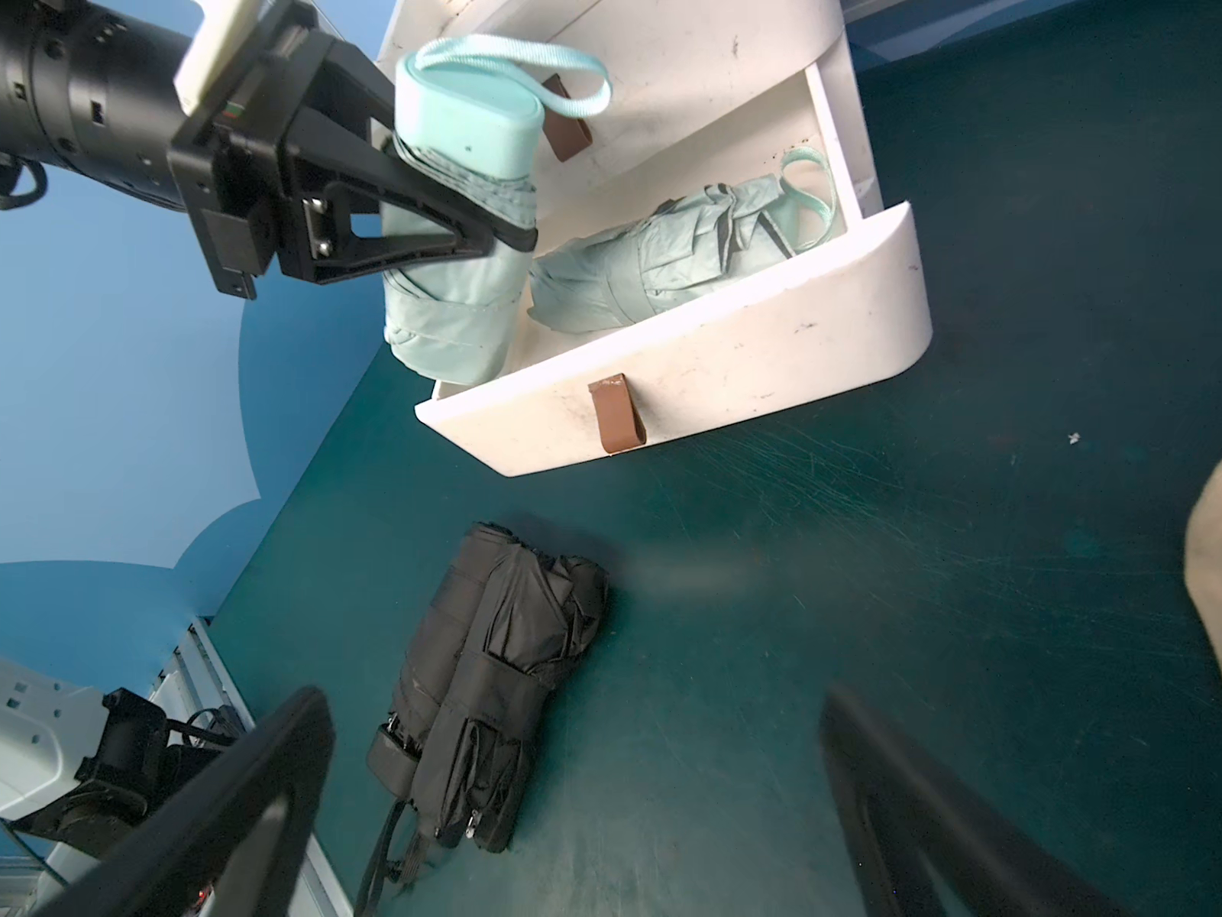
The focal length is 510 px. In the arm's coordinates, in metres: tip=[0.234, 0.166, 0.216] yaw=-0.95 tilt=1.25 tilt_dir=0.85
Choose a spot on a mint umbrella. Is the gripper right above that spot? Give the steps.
Mint umbrella: pixel (457, 318)
Spot straight below the gripper: (833, 841)
Error right in the image ≈ -0.084 m
Error up in the image ≈ 0.199 m
Image right, in the arm's axes = (cos(yaw), sin(yaw)) = (cos(-0.95), sin(-0.95)) = (0.582, -0.813)
Image up, in the arm's axes = (-sin(yaw), cos(yaw)) = (0.813, 0.582)
Move = error right * image right + error up * image up = -0.084 * (0.582, -0.813) + 0.199 * (0.813, 0.582) = (0.113, 0.184) m
Goal = tip + move = (0.234, 0.166) + (0.113, 0.184) = (0.347, 0.350) m
Length of the move = sqrt(0.113^2 + 0.184^2) = 0.216 m
Lined up (within 0.02 m)? 0.216 >= 0.02, so no
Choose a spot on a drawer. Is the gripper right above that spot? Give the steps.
Drawer: pixel (743, 358)
Spot straight below the gripper: (833, 841)
Error right in the image ≈ 0.036 m (as if seen from straight overhead; perspective puts the point's pixel left of the landing spot)
Error up in the image ≈ 0.166 m
Image right, in the arm's axes = (cos(yaw), sin(yaw)) = (cos(-0.95), sin(-0.95)) = (0.582, -0.813)
Image up, in the arm's axes = (-sin(yaw), cos(yaw)) = (0.813, 0.582)
Move = error right * image right + error up * image up = 0.036 * (0.582, -0.813) + 0.166 * (0.813, 0.582) = (0.156, 0.067) m
Goal = tip + move = (0.234, 0.166) + (0.156, 0.067) = (0.390, 0.233) m
Length of the move = sqrt(0.156^2 + 0.067^2) = 0.170 m
Lined up (within 0.02 m)? 0.170 >= 0.02, so no
